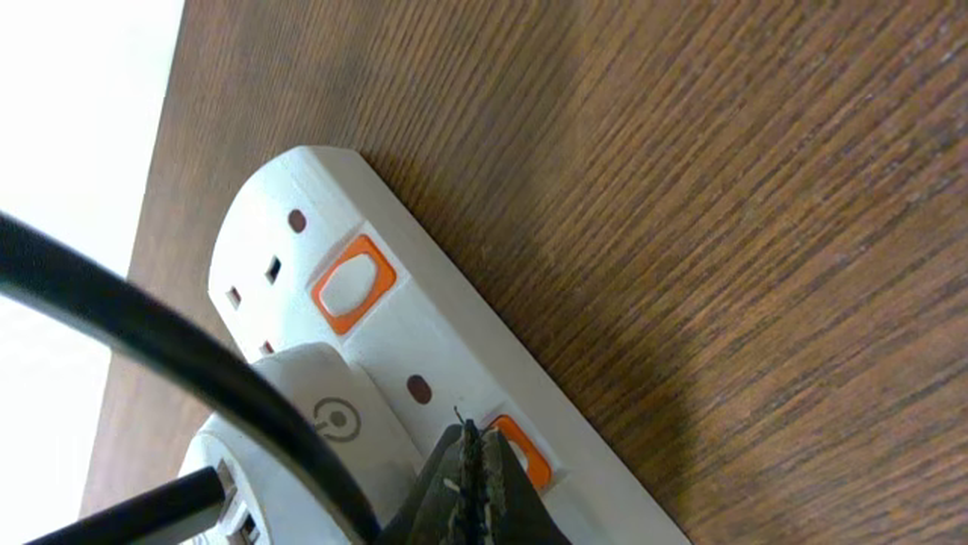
Query: Range to the orange switch at (357, 279)? Answer in a sentence.
Result: I'd estimate 4.5 inches.
Query: Guess the length of the orange switch at (357, 279). Tell me briefly.
Result: Roughly 0.8 inches.
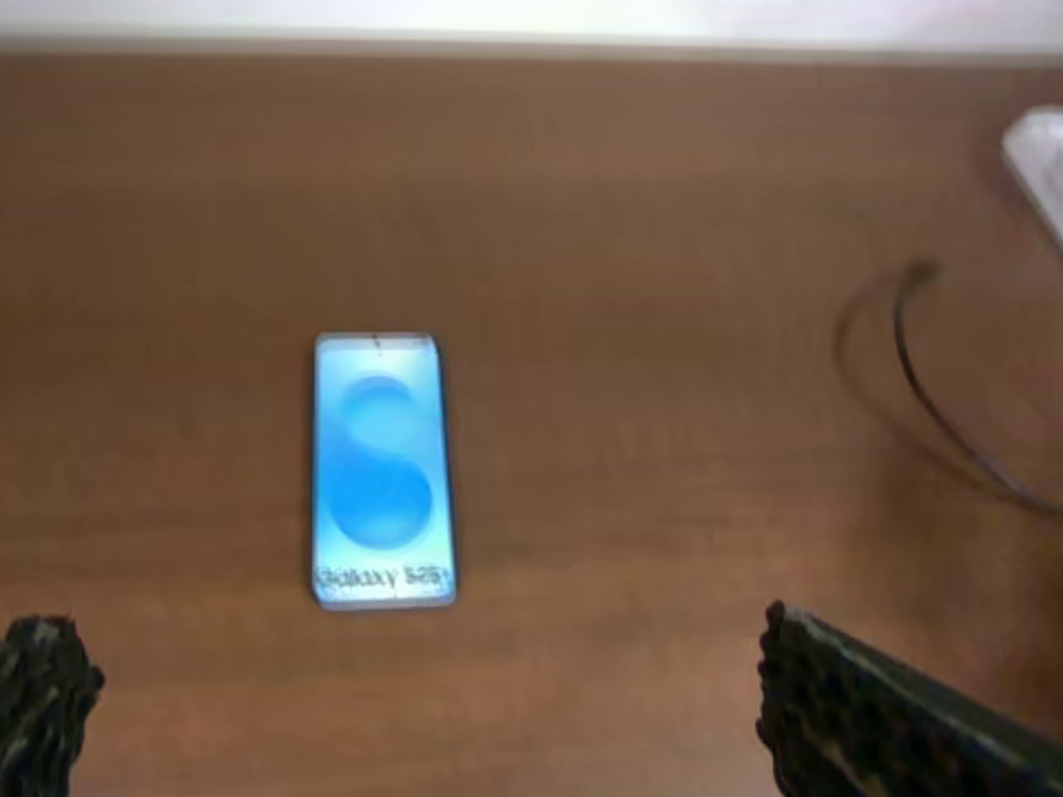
Query: Range to the phone? Answer in a sentence.
Result: I'd estimate 14.9 inches.
Query: Guess the length of the phone. Tell me briefly.
Result: Roughly 6.2 inches.
